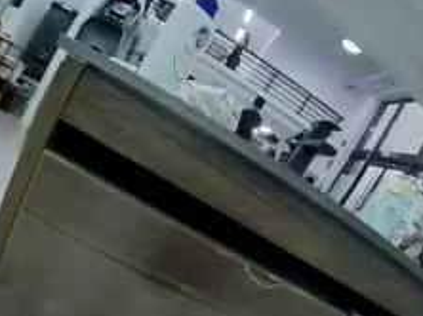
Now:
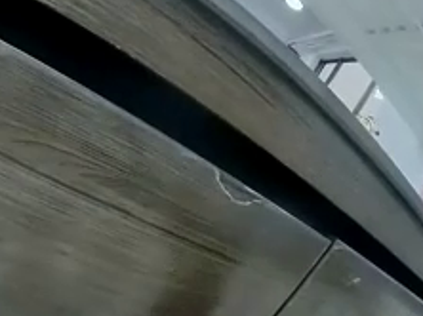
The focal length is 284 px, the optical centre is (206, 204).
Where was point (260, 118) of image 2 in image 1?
[279, 228]
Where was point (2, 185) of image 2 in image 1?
[97, 270]
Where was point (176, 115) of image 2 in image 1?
[217, 227]
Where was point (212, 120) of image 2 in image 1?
[243, 230]
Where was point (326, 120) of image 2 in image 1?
[337, 223]
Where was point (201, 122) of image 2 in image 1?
[235, 232]
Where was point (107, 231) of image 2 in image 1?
[167, 303]
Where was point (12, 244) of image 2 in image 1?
[100, 307]
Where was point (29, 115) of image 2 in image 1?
[117, 227]
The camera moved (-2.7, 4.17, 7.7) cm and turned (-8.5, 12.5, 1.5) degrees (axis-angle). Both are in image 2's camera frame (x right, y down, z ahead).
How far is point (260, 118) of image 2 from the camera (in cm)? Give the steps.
Match in image 1: (279, 228)
Lens distortion: small
With the camera's turn undone = (279, 228) rotated by (8.5, -12.5, -1.5) degrees = (215, 184)
Disparity in y = 184 − 118 = 66 px
Pixels from centre = 184 − 204 = -20 px
Depth = (focal length × move down − pixels from centre × move ahead) ÷ disparity = (284 × 4.17 − (-20) × 7.7) ÷ 66 = (1184.28 − (-154)) ÷ 66 = 1338.28 ÷ 66 = 20.3 cm
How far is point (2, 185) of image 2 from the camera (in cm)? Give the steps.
Match in image 1: (97, 270)
Lens distortion: too large to triangulate
Depth by eye ≈ 16.0 cm
